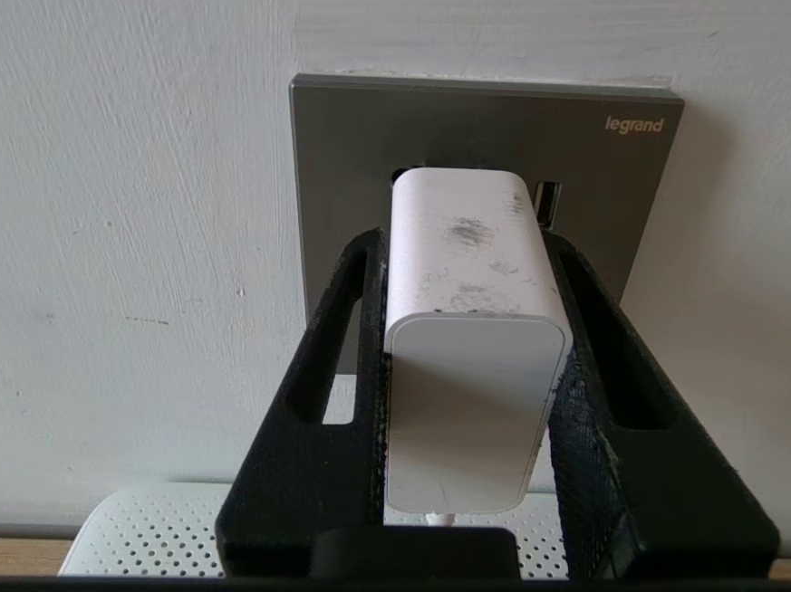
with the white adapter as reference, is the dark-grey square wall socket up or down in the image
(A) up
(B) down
A
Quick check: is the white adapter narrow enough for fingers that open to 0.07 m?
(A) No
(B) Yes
B
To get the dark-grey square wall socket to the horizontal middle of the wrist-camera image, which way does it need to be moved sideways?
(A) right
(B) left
B
